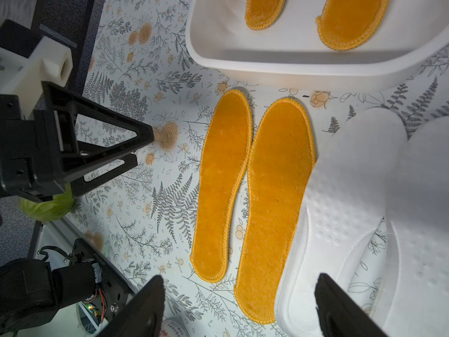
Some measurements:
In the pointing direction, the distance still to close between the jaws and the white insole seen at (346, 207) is 9.7 cm.
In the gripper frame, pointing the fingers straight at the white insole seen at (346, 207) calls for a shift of 10.4 cm to the right and 2.8 cm down.
